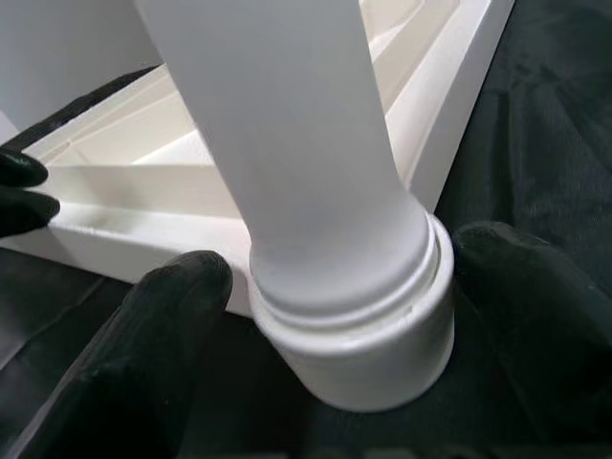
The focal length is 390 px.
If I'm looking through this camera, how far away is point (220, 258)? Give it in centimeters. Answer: Somewhere near 9.9 centimeters.
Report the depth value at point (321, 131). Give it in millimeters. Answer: Around 59 millimeters.
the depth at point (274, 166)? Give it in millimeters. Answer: Approximately 61 millimeters.
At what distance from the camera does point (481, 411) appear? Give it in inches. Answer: Roughly 3.5 inches from the viewpoint.
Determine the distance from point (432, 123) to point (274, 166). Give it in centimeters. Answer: roughly 9.5 centimeters
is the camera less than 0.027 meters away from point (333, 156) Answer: no
